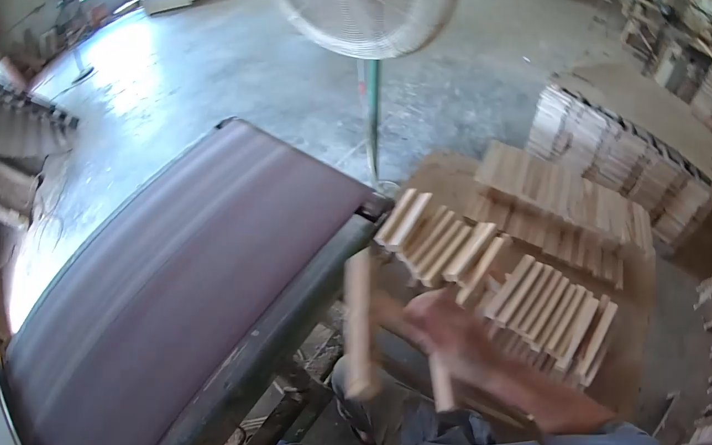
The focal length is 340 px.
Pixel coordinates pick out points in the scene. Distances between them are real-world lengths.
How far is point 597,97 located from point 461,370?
1768 mm

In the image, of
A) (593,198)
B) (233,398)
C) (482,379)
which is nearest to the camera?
(482,379)

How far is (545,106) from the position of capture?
1495 millimetres

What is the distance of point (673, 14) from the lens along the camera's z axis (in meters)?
1.52

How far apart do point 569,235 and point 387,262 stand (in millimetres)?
496

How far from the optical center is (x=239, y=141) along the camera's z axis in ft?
2.54

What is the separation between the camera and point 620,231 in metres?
0.58

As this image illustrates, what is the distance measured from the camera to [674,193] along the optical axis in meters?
1.15

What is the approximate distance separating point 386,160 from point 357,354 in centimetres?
163.5

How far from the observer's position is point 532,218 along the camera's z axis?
0.79m

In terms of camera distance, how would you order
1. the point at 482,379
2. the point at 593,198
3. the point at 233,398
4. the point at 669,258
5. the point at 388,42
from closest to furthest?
the point at 482,379 → the point at 233,398 → the point at 593,198 → the point at 388,42 → the point at 669,258

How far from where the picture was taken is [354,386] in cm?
26.5

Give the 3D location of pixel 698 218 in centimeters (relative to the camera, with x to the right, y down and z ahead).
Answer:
(180.5, 1.5, 111.7)

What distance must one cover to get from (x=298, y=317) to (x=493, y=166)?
528 millimetres

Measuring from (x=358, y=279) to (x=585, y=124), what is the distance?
166.0 cm

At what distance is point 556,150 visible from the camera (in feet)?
5.18

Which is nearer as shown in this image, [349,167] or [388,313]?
[388,313]

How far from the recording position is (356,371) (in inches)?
10.66

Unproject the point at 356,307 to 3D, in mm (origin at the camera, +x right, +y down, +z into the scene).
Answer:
(-1, 79, 310)

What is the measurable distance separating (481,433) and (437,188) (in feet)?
1.98

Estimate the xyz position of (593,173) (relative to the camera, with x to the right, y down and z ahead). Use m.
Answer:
(1.265, -0.255, 1.485)

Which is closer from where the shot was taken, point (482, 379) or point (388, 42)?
point (482, 379)

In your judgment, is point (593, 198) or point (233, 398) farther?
point (593, 198)
